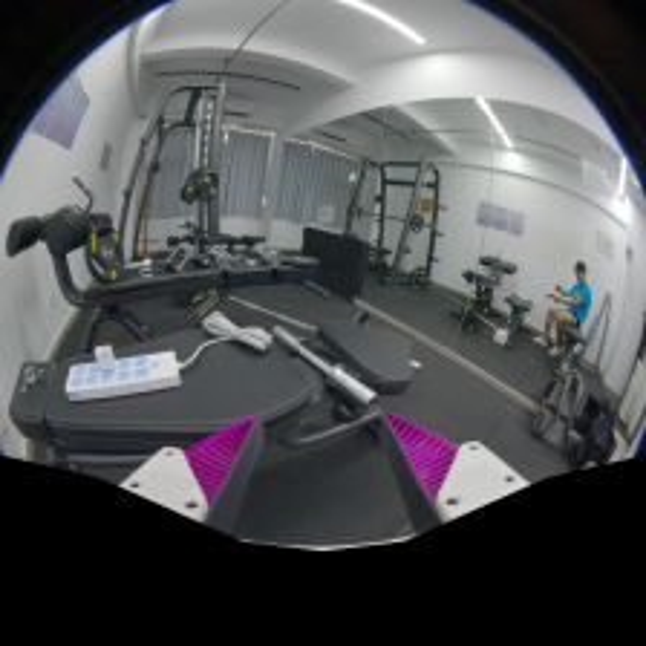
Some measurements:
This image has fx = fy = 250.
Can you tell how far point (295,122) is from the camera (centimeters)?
It's 333.5 cm away.

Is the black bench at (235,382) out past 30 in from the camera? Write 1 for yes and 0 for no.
0

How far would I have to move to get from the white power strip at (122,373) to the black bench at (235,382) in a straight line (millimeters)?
Approximately 257 mm.

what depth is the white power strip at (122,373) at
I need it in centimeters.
38.8 cm from the camera.

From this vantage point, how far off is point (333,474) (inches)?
Approximately 36.1 in.

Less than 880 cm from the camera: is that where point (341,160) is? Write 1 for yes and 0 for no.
1

